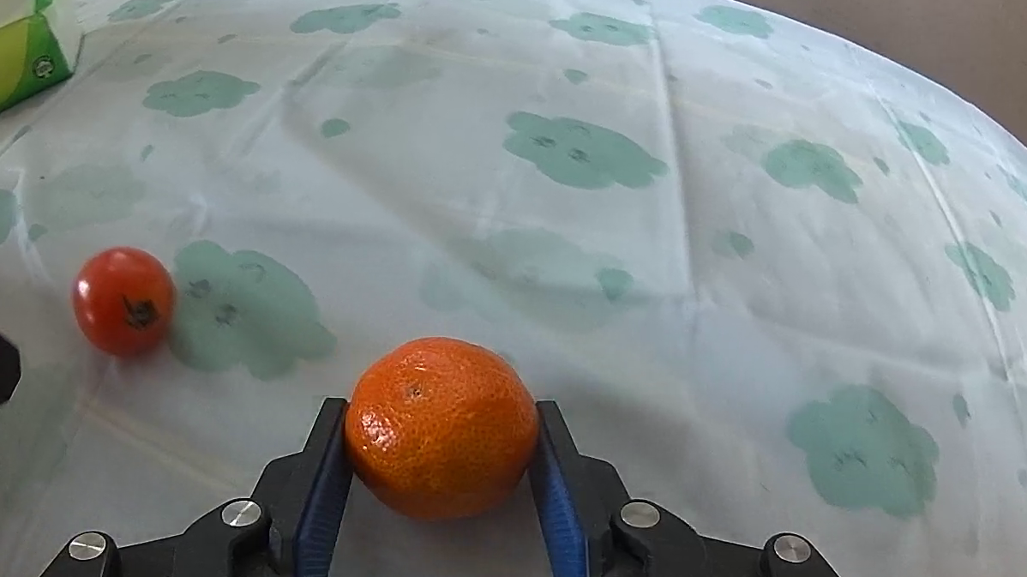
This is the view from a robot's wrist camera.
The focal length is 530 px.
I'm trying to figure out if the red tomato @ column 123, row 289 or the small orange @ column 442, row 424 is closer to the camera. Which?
The small orange
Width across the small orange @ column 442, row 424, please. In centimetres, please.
Approximately 4 centimetres
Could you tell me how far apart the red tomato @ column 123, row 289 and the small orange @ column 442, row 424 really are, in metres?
Approximately 0.10 metres
